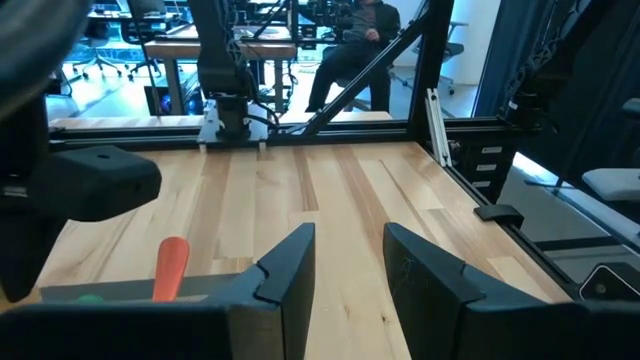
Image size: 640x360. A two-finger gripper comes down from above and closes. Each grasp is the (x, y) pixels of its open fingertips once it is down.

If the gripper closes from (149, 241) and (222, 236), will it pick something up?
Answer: No

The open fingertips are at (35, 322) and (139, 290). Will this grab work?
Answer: No

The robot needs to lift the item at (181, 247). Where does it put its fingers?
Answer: [[146, 284], [205, 285]]

